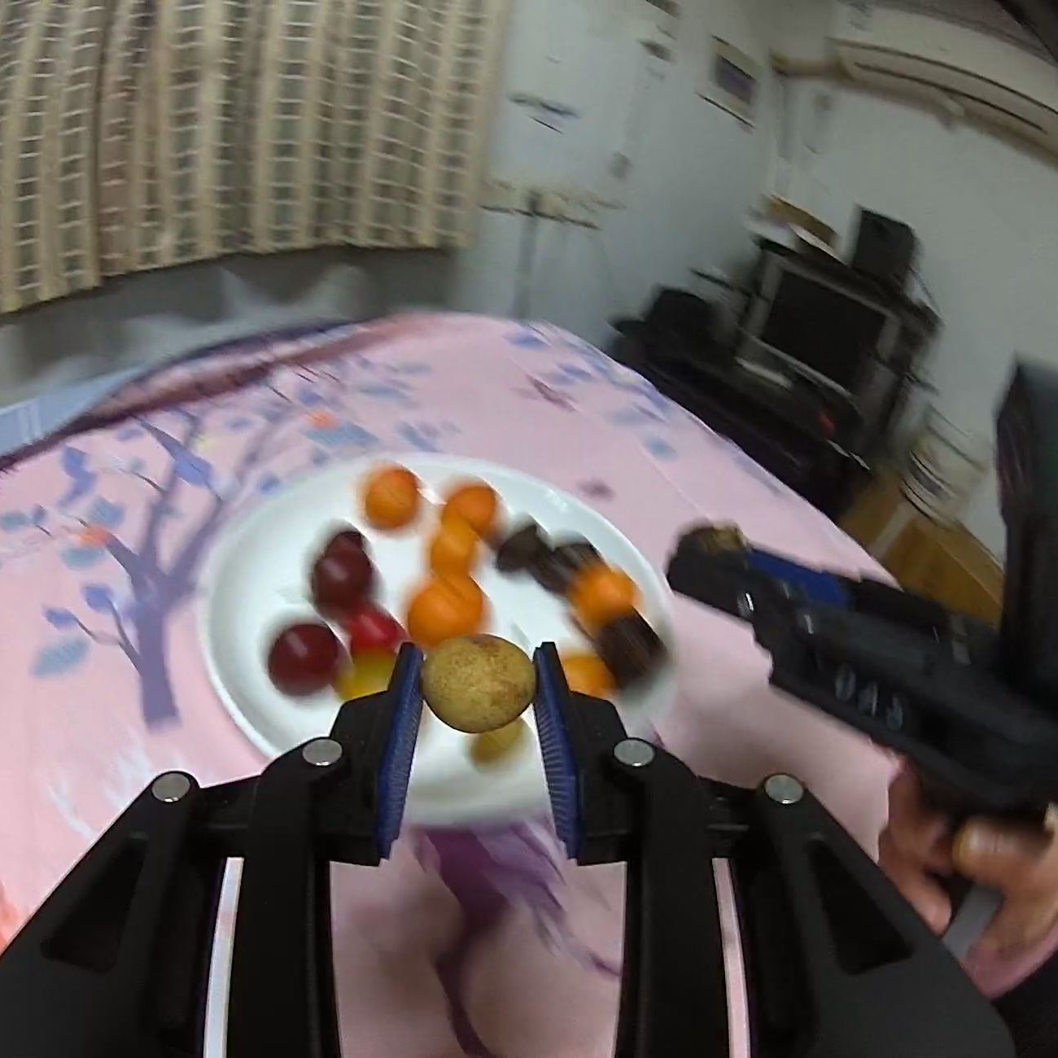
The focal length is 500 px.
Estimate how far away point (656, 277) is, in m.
1.28
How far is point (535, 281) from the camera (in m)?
1.16
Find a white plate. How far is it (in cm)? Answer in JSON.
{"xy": [255, 554], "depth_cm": 27.5}
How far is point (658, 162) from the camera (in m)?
1.05
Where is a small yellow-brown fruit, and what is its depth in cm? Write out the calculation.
Location: (478, 682)
Edge pixels: (477, 635), (477, 735)
Size in the image = 735 − 635 = 100 px
True size ≈ 2.3 cm
Depth = focal length × true size / size in the image = 500 × 2.3 / 100 = 11.5 cm
